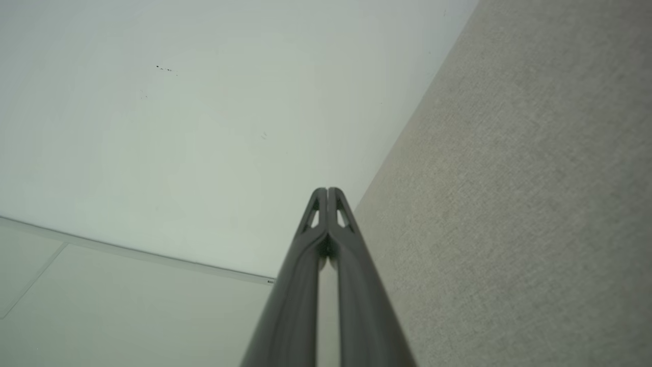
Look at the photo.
How far away does the spot at pixel [160, 125] sit from the point where this was shot? [centimetres] No need to be exact. Answer in JSON. -> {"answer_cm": 63}
How far from the camera would you say the spot at pixel [584, 292] is? [centimetres] No need to be exact. Answer in JSON. -> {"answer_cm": 12}
distance the spot at pixel [160, 125] and the spot at pixel [48, 96]
[centimetres] No need to be exact. Answer in JSON. -> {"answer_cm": 28}
Need to know the nearer one: the spot at pixel [482, 127] or the spot at pixel [48, 96]. Answer in JSON. -> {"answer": "spot at pixel [482, 127]"}
How far off is the spot at pixel [300, 34] from whoever took this picture? [centimetres] No need to be exact. Answer in JSON. -> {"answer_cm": 50}
For this image, determine the depth of the spot at pixel [259, 185]. [centimetres] No need to be exact. Answer in JSON. -> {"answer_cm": 73}
Is the spot at pixel [426, 251] less than 56 cm away from where the picture was taken? Answer in JSON. -> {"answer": true}
In three-dimensional space, how far apart are the spot at pixel [584, 292] and the spot at pixel [300, 34]? [centimetres] No need to be exact. Answer in JSON. -> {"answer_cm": 55}
